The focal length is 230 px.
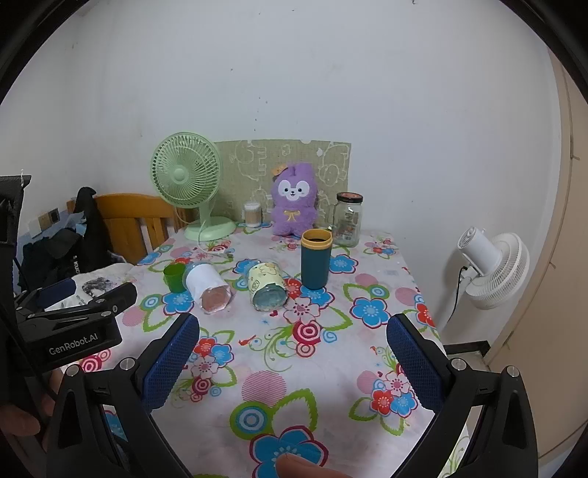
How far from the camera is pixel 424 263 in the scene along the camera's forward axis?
0.76 metres

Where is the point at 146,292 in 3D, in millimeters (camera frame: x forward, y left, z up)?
(416, 319, -91)

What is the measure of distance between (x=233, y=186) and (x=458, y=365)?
30.37 inches

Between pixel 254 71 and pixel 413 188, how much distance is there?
0.64 meters

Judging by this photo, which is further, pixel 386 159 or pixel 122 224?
pixel 122 224

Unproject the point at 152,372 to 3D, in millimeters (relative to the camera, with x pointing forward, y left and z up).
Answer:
(63, 52, -45)

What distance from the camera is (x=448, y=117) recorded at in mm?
514

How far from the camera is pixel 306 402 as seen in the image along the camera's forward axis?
0.24 metres

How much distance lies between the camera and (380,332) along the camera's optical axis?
0.34 m

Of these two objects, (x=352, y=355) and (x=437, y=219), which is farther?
(x=437, y=219)

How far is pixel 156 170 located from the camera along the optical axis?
0.52 m

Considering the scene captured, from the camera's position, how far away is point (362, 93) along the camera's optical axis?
0.54 metres

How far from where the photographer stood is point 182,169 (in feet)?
1.65

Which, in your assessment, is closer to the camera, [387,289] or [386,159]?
[387,289]

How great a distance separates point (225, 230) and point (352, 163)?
0.45 metres

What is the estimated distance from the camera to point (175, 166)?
1.637 ft

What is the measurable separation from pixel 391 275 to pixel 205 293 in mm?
398
